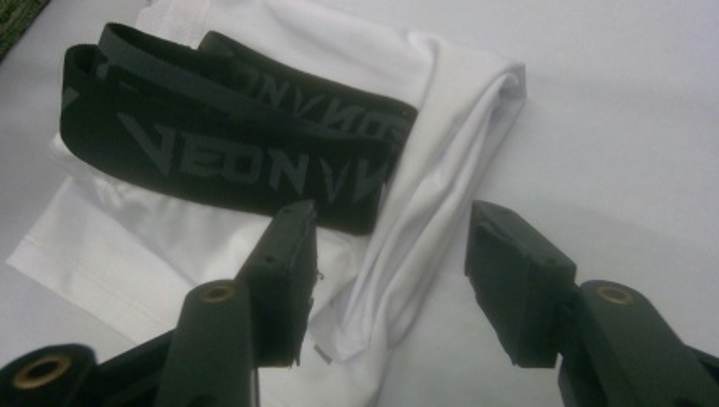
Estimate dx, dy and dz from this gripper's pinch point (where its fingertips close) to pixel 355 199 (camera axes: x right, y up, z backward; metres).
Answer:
(-0.010, 0.008, -0.027)

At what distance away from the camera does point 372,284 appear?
0.145 metres

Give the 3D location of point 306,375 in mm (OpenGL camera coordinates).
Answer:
(-21, -68, -144)

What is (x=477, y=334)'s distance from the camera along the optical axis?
0.445 ft

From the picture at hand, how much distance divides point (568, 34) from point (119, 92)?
0.628ft

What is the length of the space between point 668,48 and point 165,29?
0.863 ft

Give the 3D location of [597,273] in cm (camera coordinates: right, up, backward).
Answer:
(8.7, -2.6, -13.4)

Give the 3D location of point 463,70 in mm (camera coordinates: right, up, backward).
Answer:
(46, 58, -161)

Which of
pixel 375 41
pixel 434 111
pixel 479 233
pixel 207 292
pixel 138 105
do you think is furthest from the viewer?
pixel 375 41

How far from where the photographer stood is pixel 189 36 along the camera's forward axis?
218 millimetres

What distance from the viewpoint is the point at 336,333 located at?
0.481 feet

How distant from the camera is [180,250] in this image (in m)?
0.174

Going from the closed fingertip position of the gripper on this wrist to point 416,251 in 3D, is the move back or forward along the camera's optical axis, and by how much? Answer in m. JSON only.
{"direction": "forward", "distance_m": 0.033}

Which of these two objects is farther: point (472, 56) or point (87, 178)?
point (87, 178)

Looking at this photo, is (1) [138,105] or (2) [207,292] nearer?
(2) [207,292]

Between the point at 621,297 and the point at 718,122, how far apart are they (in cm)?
13.0

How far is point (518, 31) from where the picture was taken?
17.9 cm

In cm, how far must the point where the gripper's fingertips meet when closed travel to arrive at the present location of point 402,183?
4.3

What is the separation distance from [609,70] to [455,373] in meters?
0.145

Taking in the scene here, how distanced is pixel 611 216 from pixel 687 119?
52mm

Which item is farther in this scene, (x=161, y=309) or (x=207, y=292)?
(x=161, y=309)

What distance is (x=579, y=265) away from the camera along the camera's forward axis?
5.36 inches

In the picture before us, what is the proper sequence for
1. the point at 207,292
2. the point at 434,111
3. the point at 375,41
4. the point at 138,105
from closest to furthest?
the point at 207,292 → the point at 138,105 → the point at 434,111 → the point at 375,41

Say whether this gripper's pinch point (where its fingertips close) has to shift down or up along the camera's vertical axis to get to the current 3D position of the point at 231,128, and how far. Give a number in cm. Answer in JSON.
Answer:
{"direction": "up", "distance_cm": 3.5}

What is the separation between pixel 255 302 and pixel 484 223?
2.21 inches

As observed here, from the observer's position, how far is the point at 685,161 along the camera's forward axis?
14.0 centimetres

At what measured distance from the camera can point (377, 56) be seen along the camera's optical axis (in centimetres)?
18.3
